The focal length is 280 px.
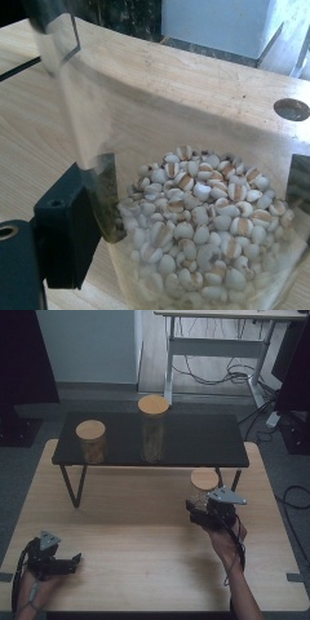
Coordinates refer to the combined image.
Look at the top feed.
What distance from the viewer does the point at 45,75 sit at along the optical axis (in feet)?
1.352

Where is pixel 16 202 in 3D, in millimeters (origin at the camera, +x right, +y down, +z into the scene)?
(-119, 41, 252)

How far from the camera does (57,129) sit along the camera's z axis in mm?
322

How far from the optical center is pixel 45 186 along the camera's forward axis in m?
0.263

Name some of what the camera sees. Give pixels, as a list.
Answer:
- jar (212, 194)

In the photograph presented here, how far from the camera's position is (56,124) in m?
0.329

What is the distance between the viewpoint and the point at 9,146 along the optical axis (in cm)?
30.5

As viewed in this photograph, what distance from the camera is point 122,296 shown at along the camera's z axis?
19.0 cm

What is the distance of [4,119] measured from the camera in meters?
0.338

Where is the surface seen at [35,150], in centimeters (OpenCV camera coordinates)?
(-12.2, -0.5, 29.9)

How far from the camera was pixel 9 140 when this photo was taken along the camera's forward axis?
0.311 meters
